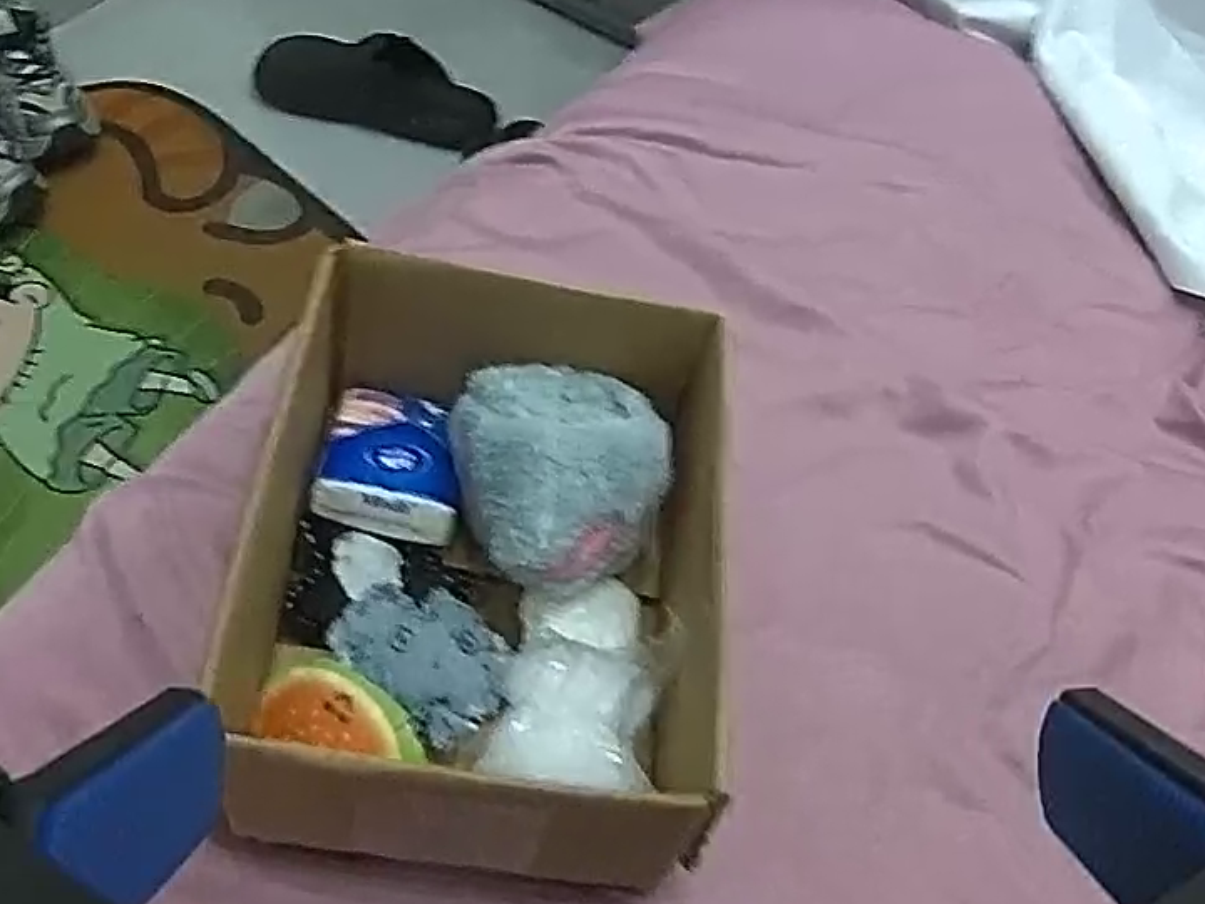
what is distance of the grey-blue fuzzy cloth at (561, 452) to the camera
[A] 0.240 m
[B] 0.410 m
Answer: B
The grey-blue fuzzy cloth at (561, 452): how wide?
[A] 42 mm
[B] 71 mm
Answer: B
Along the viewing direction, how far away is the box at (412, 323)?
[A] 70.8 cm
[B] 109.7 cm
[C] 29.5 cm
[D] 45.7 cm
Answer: D
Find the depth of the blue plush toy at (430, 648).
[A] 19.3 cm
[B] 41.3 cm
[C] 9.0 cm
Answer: B
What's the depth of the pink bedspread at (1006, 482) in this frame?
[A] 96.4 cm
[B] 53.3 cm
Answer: B
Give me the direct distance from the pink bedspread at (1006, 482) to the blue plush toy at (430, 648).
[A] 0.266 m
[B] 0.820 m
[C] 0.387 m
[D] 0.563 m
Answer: A
